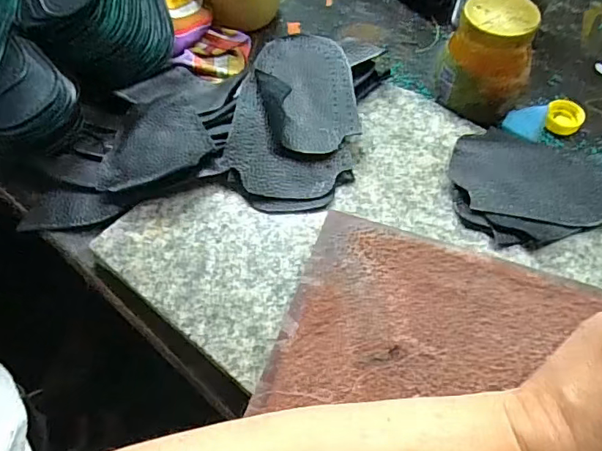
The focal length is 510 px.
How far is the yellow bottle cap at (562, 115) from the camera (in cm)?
43.7
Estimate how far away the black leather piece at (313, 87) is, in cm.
40.1
